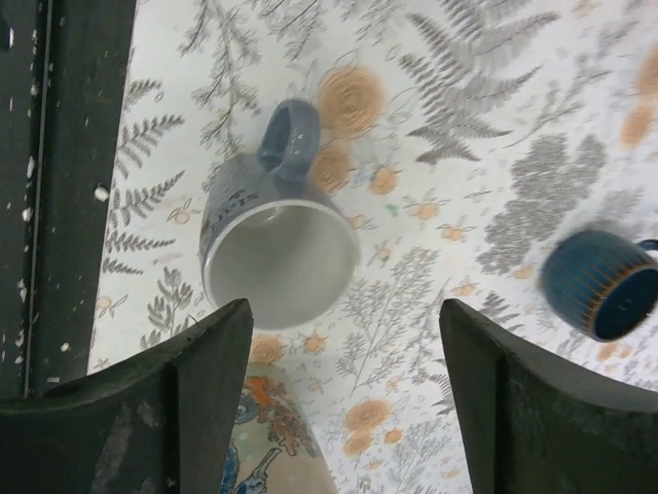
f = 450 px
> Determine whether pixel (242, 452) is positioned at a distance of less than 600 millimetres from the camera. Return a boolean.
True
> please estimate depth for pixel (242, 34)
221 millimetres.
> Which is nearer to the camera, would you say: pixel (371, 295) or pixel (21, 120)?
Pixel (21, 120).
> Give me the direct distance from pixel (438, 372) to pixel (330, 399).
107 millimetres.
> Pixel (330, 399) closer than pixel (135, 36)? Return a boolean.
False
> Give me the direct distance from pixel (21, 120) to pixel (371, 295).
236 millimetres.
